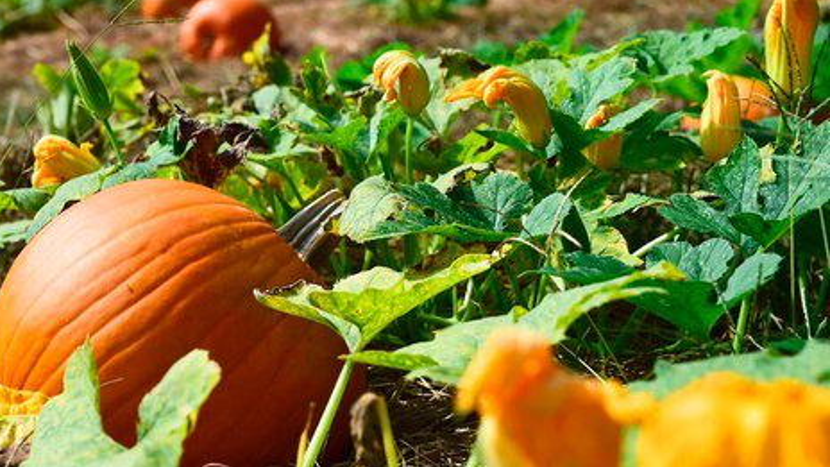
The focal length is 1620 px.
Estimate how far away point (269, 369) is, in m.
1.233
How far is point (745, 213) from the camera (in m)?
1.158
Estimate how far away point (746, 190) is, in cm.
119.7
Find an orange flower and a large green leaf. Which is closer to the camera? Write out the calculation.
Orange flower: pixel (542, 424), depth: about 77.6 cm
Large green leaf: pixel (542, 321), depth: about 103.6 cm
Compare the depths: 77.6 < 103.6
Closer: orange flower
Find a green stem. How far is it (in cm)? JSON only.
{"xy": [324, 426], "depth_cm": 110.5}
